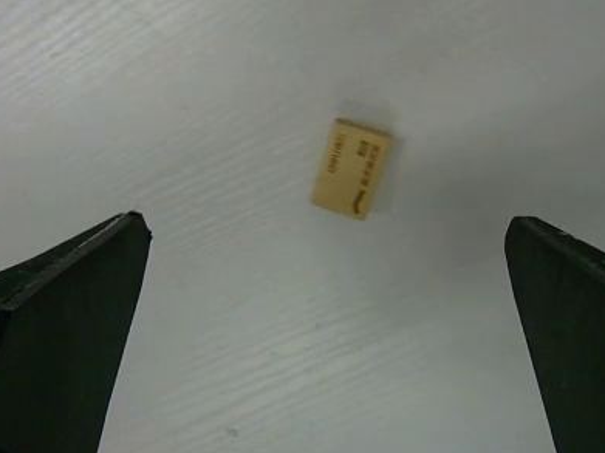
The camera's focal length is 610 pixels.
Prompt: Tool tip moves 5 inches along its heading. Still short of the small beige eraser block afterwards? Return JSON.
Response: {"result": false}

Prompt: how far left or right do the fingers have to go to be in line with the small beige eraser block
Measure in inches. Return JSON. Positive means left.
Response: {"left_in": -0.4}

